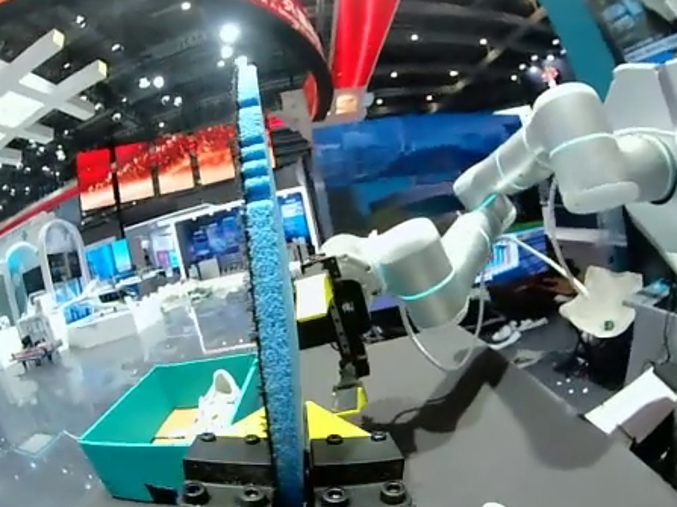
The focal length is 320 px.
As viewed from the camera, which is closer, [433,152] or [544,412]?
[544,412]

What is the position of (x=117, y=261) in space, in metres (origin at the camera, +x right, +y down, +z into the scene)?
(-4.922, 0.048, 5.963)

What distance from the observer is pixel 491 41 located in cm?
519.5

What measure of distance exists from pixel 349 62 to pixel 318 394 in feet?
19.533

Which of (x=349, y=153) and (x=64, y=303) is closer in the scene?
(x=349, y=153)

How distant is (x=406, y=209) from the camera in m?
2.359

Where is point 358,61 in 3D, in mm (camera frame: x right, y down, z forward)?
(434, -3567, 5164)

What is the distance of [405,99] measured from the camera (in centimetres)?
695.4

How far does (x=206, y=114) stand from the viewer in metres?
6.500

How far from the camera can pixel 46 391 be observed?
8.648ft

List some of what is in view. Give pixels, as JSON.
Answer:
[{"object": "insole", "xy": [270, 273]}]

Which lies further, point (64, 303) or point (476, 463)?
point (64, 303)

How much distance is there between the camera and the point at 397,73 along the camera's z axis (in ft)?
20.790

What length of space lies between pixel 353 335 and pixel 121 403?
1.810 ft

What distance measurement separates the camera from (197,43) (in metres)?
4.283

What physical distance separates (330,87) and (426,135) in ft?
14.103

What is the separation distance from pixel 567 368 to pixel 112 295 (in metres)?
7.025

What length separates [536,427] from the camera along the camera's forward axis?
16.86 inches
